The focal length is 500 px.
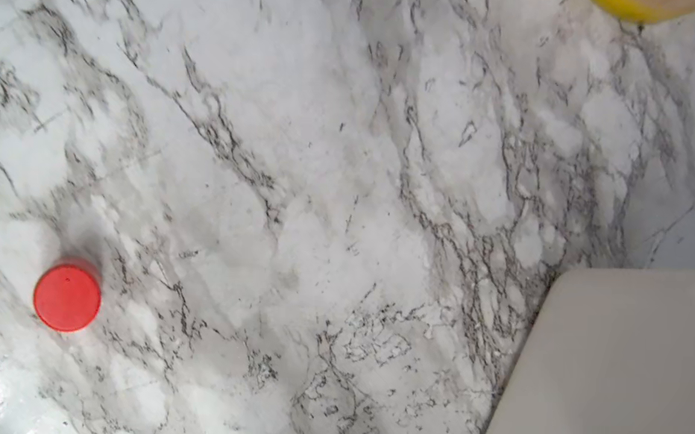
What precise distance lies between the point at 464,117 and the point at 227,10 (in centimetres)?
15.6

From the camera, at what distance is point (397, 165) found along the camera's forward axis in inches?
12.52

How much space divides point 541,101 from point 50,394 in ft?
1.112

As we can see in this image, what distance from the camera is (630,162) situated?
40.0 cm

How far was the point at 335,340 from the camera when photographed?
301 mm

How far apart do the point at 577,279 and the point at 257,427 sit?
0.215m

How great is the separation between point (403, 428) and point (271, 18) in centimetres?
24.3

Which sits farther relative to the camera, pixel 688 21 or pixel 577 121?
pixel 688 21

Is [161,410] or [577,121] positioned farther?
[577,121]

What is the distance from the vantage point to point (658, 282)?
308mm

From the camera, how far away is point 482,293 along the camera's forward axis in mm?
348

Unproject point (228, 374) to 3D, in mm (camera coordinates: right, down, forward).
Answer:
(-67, 84, 271)

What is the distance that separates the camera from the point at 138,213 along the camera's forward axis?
0.247 m

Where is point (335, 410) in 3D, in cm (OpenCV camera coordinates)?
(-0.8, 11.0, 30.2)

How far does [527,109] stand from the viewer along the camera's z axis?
14.16 inches

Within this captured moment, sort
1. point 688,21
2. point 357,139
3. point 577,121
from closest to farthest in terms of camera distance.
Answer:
point 357,139
point 577,121
point 688,21

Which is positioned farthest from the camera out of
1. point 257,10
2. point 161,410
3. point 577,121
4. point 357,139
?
point 577,121

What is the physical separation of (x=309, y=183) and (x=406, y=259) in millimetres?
76

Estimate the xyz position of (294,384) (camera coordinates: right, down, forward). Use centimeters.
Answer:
(-3.1, 9.3, 29.0)

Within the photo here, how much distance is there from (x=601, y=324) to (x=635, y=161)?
13.3 cm

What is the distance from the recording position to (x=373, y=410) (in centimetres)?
31.4

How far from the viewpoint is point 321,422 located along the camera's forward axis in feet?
0.978

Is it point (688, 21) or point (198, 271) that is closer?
point (198, 271)
